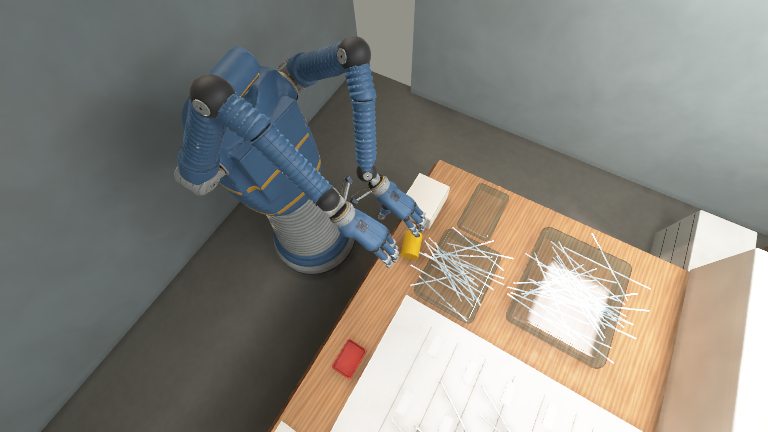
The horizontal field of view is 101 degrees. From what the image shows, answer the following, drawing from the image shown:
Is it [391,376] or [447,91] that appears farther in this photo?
[447,91]

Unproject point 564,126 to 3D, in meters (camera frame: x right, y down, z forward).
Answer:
(1.416, -0.702, 2.513)

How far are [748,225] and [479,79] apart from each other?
2268mm

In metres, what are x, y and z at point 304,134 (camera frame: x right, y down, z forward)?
(-0.363, -0.373, 1.464)

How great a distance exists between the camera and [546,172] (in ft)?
8.728

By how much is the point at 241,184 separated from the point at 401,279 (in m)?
0.841

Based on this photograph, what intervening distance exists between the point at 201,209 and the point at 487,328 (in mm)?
2065

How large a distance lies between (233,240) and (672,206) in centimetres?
342.7

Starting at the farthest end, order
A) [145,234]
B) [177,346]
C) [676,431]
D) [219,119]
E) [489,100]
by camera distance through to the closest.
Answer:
[489,100] → [177,346] → [145,234] → [676,431] → [219,119]

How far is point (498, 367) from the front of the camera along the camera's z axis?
4.488ft

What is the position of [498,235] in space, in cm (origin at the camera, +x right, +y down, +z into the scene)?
(58.7, 10.0, 164.4)

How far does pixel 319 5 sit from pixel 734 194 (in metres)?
3.278

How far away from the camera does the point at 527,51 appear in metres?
2.193

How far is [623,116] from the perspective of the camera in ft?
7.244

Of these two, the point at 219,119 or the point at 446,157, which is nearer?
the point at 219,119

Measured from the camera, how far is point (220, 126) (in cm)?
90.6

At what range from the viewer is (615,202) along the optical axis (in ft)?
8.272

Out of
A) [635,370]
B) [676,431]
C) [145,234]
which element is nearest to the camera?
[676,431]

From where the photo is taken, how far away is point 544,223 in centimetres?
166.3

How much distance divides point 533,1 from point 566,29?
26.5 centimetres

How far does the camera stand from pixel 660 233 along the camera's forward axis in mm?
2332

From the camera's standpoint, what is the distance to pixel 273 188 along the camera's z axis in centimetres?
144.4
